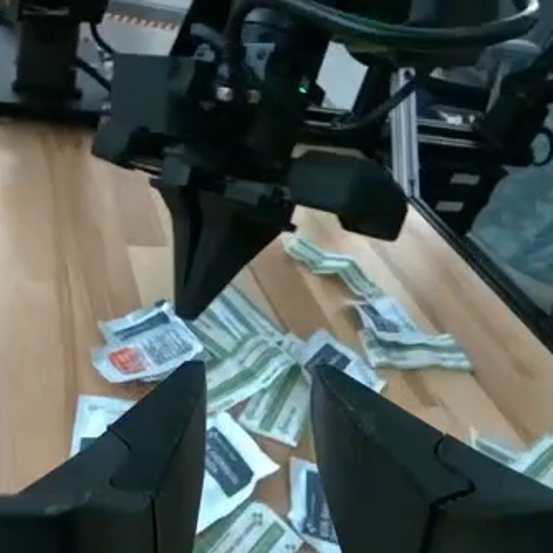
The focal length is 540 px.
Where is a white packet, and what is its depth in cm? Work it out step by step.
Location: (310, 514)
Edge pixels: (293, 457), (320, 551)
Size in pixels = sqrt((320 - 293)**2 + (551 - 457)**2) = 98 px
Physical size ~ 4.8 cm
Depth = focal length * physical size / size in pixels = 540 * 4.8 / 98 = 26.4 cm
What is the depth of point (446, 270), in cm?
47.6
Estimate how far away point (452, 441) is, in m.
0.073
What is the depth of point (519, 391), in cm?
37.2
